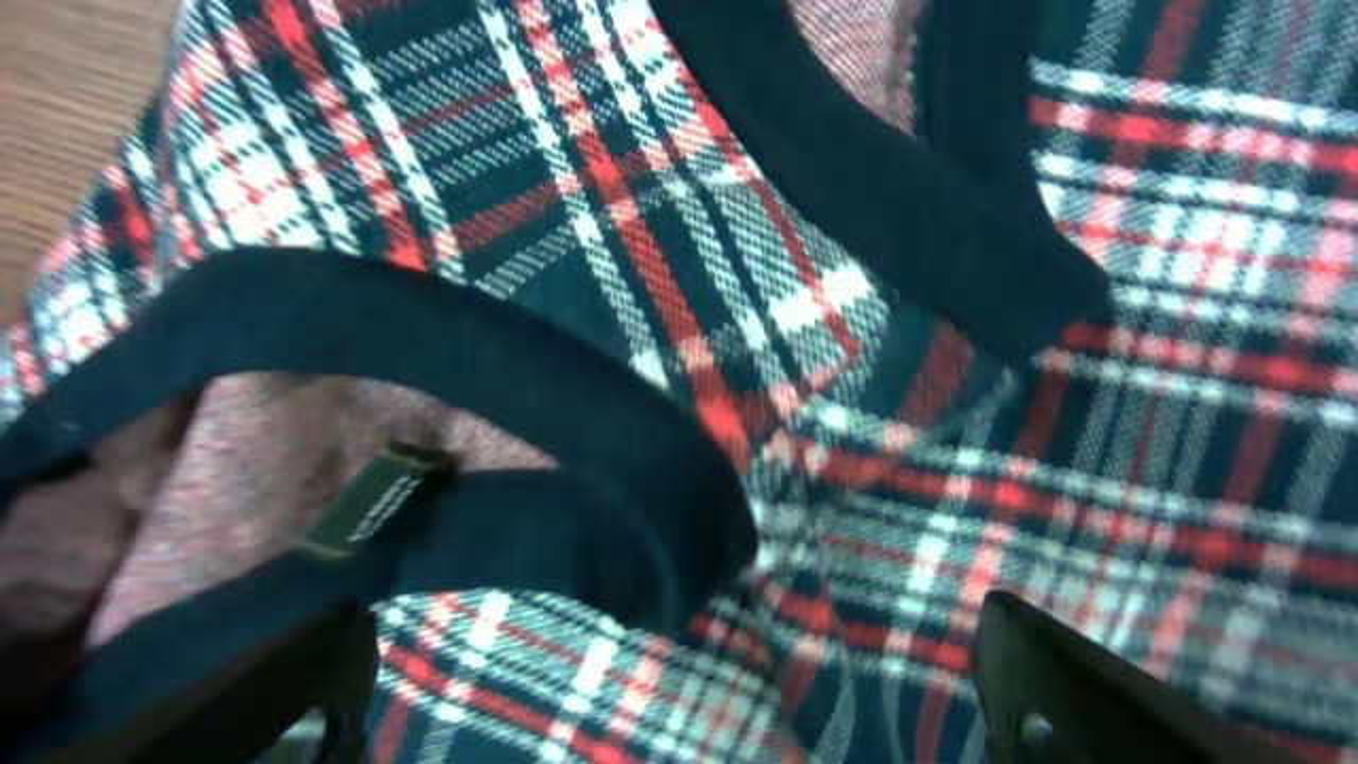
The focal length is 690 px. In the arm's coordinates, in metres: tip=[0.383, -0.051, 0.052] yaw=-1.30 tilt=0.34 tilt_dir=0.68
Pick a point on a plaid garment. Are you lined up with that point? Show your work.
Plaid garment: at (1210, 516)
Going straight down, the gripper lands at: (711, 503)
Error right in the picture ≈ 0.103 m
Error up in the picture ≈ 0.000 m
Picture right, in the arm's axes = (cos(yaw), sin(yaw)) = (cos(-1.30), sin(-1.30)) = (0.267, -0.964)
Picture up, in the arm's axes = (-sin(yaw), cos(yaw)) = (0.964, 0.267)
Move = error right × picture right + error up × picture up = 0.103 × (0.267, -0.964) + 0.000 × (0.964, 0.267) = (0.028, -0.099) m
New position = tip + move = (0.383, -0.051) + (0.028, -0.099) = (0.411, -0.150) m
Distance to move = √(0.028² + (-0.099)²) = 0.103 m
Lined up (within 0.02 m)? 0.103 ≥ 0.02, so no
